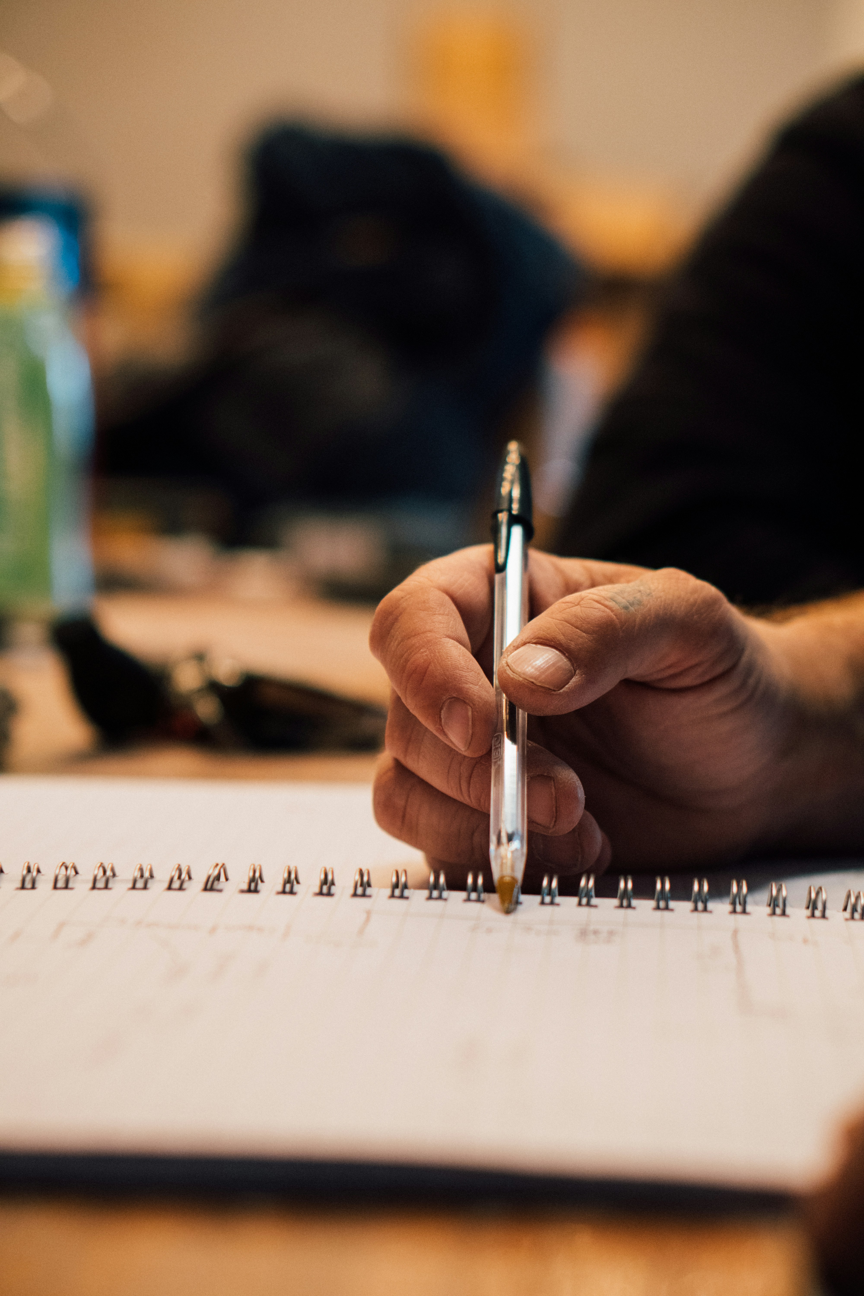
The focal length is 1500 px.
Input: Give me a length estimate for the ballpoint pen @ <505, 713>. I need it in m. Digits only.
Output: 0.143
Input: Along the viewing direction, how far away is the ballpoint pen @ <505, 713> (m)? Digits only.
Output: 0.457
